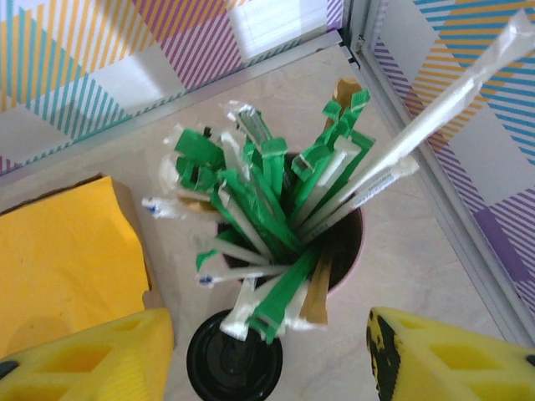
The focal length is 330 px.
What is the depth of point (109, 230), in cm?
36.0
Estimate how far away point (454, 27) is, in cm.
31.2
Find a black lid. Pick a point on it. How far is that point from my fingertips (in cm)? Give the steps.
Where the fingertips would meet: at (268, 325), depth ≈ 9.3 cm
Black lid: at (229, 368), depth ≈ 32.0 cm
Forward = object depth − fingertip depth = 32.0 − 9.3 = 22.7 cm
Right of the fingertips ≈ -3.5 cm
Down from the fingertips ≈ 12.8 cm
Total distance = √(forward² + right² + down²) = √(22.7² + (-3.5)² + 12.8²) = 26.3 cm
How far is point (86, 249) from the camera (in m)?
0.356
